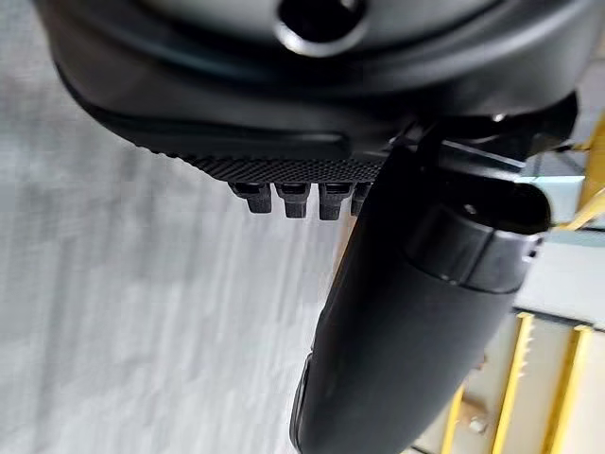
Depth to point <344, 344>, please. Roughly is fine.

approx. 9 cm

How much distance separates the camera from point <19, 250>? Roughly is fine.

approx. 48 cm

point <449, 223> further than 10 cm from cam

no

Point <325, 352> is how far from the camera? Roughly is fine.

approx. 9 cm

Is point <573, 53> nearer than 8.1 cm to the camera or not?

yes

